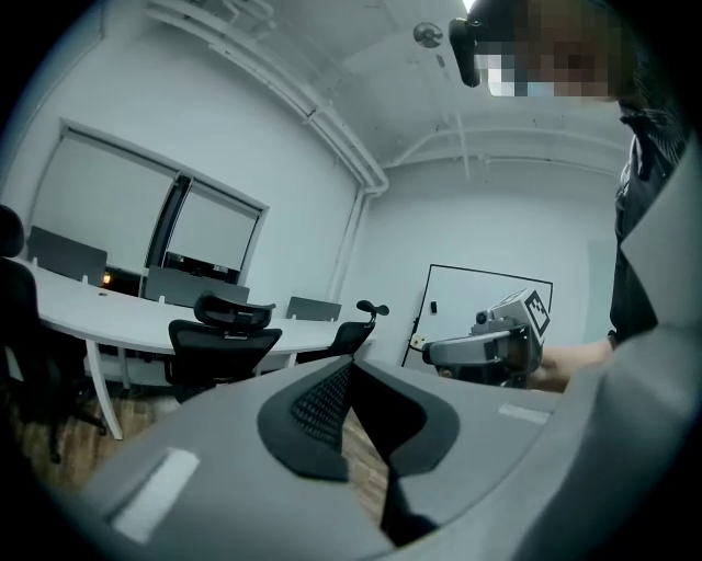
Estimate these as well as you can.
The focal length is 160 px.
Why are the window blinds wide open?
They aren't; the blinds are pulled down.
How far away does the point at (461, 281) sit from the point where this was shot in metres? Round it.
About 1.4 m
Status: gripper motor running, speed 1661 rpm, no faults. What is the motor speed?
The motor speed is 1661 rpm.
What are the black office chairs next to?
The black office chairs are next to a long white desk.
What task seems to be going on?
Someone using a hand-held gripper device
Which of these is closer to the viewer: the point at (233, 228) or the point at (386, 274)?
The point at (233, 228)
The point at (472, 242) further away than the chair near (225, 345)? (yes/no)
Yes
